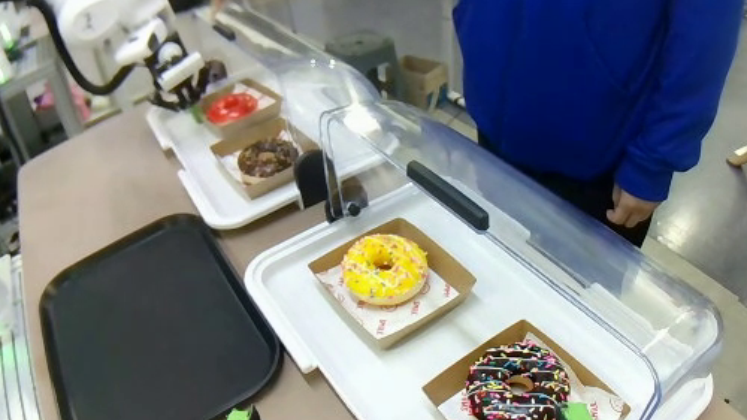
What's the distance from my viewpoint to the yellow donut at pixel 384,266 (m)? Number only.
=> 0.596
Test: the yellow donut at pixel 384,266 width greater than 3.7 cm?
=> yep
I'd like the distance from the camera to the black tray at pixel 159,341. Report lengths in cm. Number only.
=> 55.3
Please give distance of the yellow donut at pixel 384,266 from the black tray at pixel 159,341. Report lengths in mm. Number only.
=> 276
